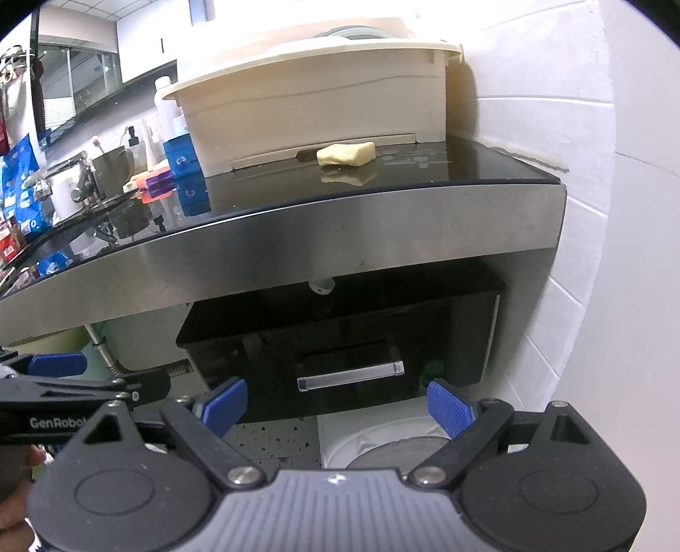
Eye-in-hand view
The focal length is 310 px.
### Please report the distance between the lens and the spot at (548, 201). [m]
0.247 metres

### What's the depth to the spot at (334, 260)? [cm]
27.2 centimetres

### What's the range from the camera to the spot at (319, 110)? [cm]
37.2 centimetres

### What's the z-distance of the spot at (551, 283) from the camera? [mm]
304 millimetres

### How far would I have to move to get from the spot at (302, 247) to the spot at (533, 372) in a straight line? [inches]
13.4 inches

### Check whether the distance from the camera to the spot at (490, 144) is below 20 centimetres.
nope

